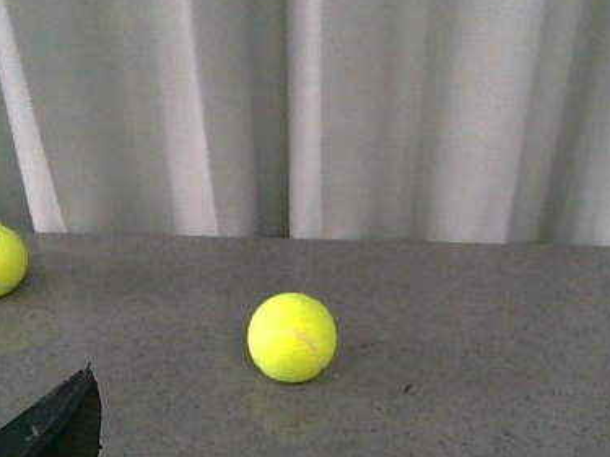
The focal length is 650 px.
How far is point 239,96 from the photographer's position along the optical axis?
2.113 feet

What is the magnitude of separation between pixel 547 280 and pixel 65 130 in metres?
0.51

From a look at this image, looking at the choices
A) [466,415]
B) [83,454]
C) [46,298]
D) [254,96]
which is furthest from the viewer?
[254,96]

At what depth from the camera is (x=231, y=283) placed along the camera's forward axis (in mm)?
629

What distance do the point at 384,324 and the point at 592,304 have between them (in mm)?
203

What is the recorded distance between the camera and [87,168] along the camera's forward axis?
68.7cm

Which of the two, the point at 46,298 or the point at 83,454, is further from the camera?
the point at 46,298

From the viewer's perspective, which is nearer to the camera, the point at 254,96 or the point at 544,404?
the point at 544,404

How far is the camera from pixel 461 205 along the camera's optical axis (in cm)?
68.9

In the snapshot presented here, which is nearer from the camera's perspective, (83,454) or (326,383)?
(83,454)

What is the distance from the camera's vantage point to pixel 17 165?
72.4 cm

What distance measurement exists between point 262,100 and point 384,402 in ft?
1.10

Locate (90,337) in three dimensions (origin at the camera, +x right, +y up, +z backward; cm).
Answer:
(-18.4, -9.4, -55.2)

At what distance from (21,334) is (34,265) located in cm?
11.5

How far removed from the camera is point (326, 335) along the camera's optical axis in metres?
0.49

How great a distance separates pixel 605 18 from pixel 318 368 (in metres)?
0.43

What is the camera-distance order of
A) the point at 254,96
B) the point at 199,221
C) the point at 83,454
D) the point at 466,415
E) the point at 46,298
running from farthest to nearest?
the point at 199,221 > the point at 254,96 > the point at 46,298 > the point at 466,415 > the point at 83,454

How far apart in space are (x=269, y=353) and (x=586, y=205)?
426mm

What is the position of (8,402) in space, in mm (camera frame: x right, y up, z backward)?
(-223, -131, -483)

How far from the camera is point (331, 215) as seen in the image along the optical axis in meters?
0.69

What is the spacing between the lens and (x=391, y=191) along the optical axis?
710 millimetres

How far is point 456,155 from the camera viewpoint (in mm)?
666

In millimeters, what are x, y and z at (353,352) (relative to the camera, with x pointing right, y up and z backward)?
(41, -103, -537)
